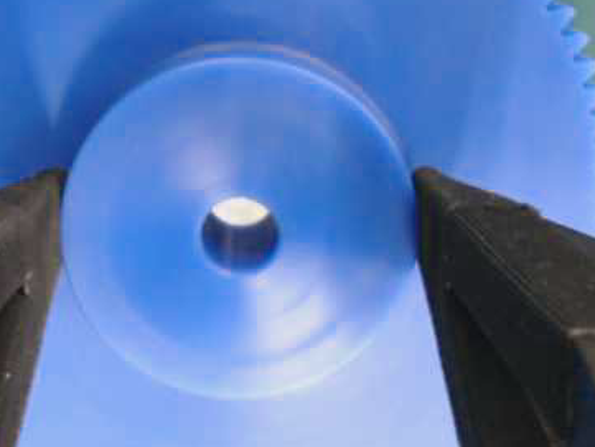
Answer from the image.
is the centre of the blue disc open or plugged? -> open, see-through hole
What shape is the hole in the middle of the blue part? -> The hole is round.
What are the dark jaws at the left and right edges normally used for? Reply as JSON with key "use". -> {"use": "gripping and holding objects"}
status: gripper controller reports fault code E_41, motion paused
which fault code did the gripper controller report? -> The gripper controller reported fault code E_41.
which is deeper the spot at pixel x=27, y=210 or the spot at pixel x=383, y=78 -> The spot at pixel x=383, y=78.
Check whether the distance from the camera to the spot at pixel x=276, y=0 is below 9.9 cm. -> No.
